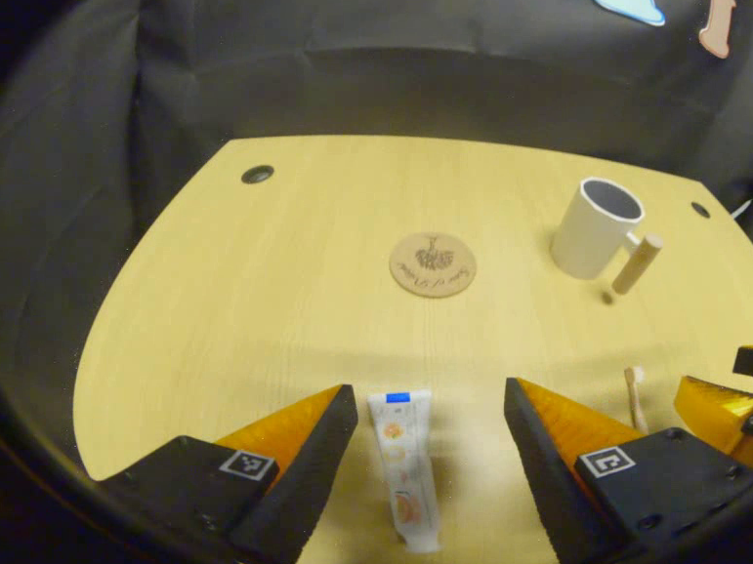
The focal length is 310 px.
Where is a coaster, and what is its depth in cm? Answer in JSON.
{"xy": [432, 257], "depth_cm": 36.3}
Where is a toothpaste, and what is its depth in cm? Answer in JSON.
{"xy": [397, 408], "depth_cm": 21.7}
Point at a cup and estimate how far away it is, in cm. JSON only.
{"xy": [605, 213], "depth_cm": 27.6}
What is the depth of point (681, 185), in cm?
59.5
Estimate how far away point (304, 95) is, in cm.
54.9
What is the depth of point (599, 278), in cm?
35.0
